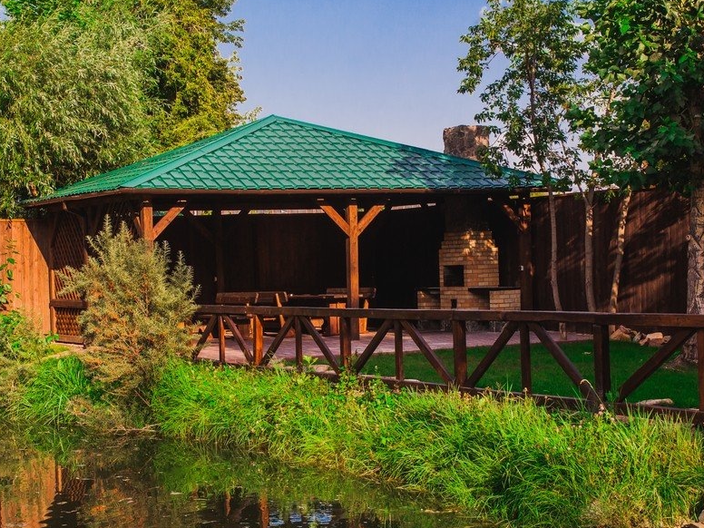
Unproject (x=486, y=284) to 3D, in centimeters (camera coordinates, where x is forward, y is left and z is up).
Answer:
(1779, -239, -36)

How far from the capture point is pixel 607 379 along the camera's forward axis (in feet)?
27.6

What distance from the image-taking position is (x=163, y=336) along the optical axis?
40.1 ft

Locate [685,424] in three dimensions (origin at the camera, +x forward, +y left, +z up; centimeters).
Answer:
(752, -249, -120)

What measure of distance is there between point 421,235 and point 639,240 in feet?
18.5

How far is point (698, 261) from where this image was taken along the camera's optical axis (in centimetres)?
1238

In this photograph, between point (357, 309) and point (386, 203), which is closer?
point (357, 309)

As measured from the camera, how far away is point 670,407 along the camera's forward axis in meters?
7.96

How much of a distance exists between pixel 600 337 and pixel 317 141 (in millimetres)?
10561

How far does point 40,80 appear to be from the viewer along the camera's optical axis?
2196 centimetres

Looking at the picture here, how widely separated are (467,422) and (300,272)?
42.6 feet

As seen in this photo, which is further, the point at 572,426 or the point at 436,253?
the point at 436,253

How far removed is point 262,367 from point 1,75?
12.5 metres

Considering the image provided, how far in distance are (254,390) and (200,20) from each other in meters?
24.8

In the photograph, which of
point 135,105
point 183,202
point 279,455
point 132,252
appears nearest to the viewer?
point 279,455

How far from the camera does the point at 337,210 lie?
1759cm

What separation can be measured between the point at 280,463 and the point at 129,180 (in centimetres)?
692

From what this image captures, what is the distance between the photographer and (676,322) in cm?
791

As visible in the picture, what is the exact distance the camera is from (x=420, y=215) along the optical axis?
20.3 m

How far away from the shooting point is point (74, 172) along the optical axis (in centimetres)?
2294

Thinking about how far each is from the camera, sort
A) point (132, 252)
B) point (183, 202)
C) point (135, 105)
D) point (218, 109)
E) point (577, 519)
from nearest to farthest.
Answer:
point (577, 519) → point (132, 252) → point (183, 202) → point (135, 105) → point (218, 109)

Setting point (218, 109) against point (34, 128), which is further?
point (218, 109)

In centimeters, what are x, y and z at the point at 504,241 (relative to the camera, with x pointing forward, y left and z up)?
(1835, -280, 41)
